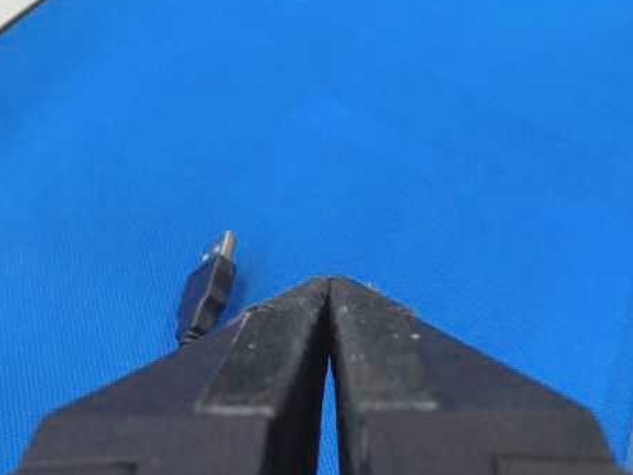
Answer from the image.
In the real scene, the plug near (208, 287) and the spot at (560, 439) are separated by 18.4 centimetres, point to point.
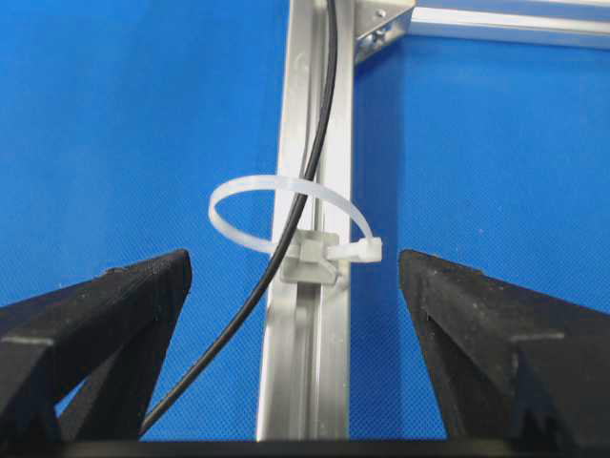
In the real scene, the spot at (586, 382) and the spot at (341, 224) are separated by 14.9 centimetres, point to point.
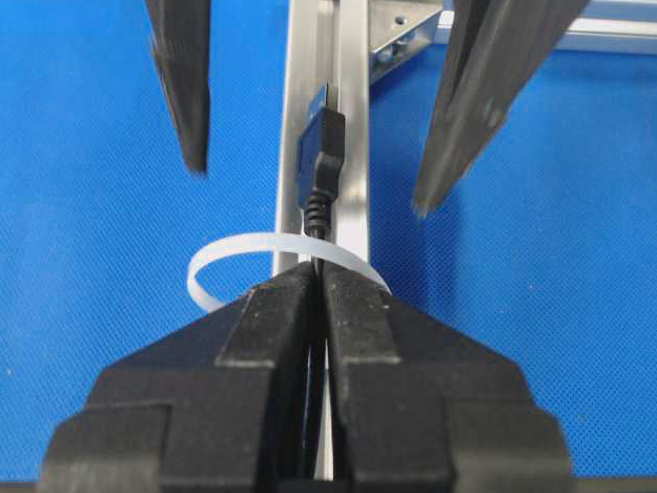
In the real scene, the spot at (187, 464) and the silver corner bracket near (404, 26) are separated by 21.7 centimetres, point to point.
